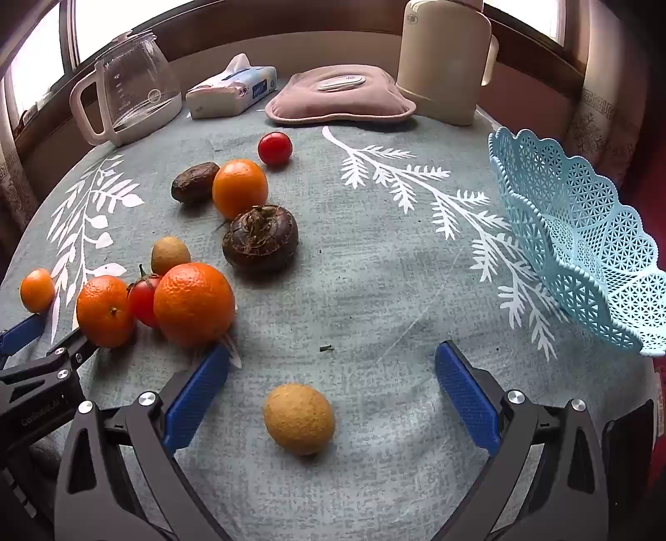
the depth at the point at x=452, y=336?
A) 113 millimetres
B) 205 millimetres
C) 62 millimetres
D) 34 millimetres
A
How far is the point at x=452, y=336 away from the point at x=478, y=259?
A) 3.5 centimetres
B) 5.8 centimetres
B
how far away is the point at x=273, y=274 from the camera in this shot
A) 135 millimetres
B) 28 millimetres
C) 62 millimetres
A
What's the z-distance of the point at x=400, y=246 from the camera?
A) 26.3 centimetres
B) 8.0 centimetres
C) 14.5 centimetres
C
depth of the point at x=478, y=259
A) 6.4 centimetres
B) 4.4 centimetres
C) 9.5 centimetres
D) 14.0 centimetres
D
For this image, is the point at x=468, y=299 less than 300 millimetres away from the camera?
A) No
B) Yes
B
